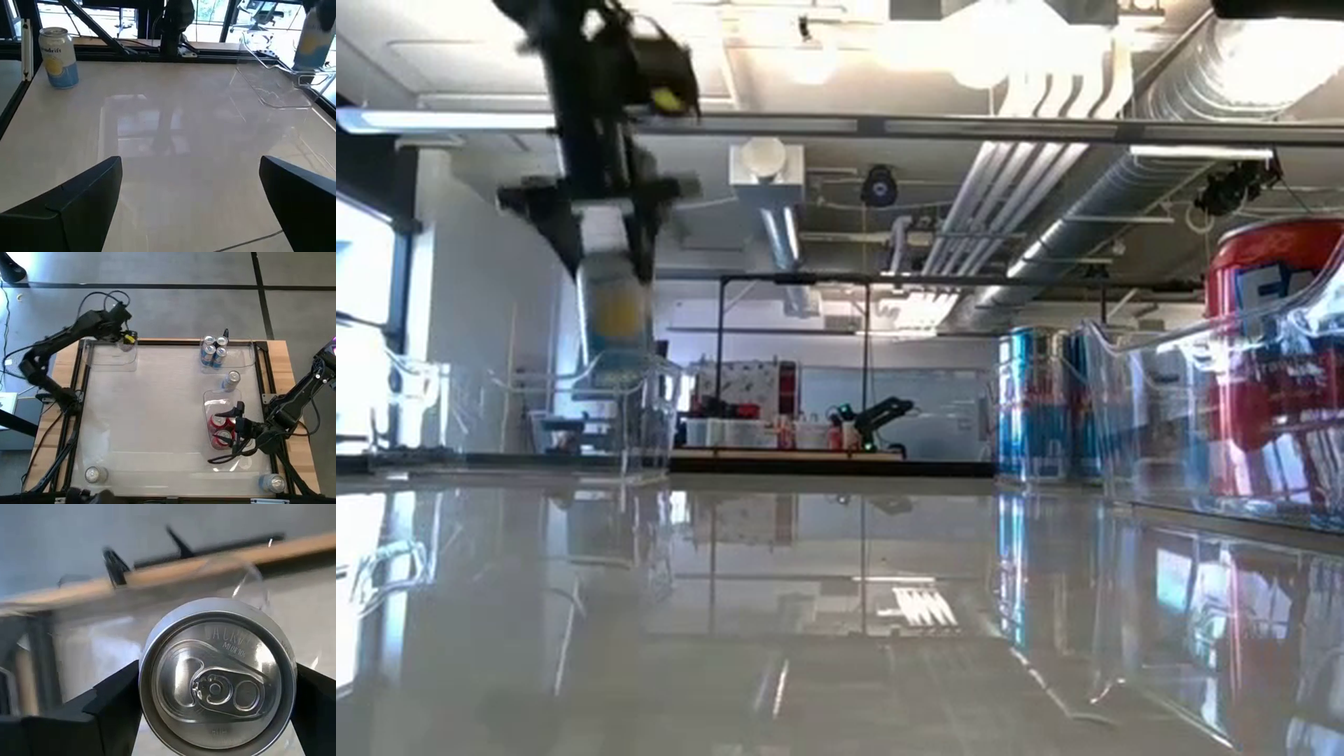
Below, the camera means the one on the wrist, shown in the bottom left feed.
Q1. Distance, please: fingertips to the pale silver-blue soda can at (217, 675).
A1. 3.3 centimetres.

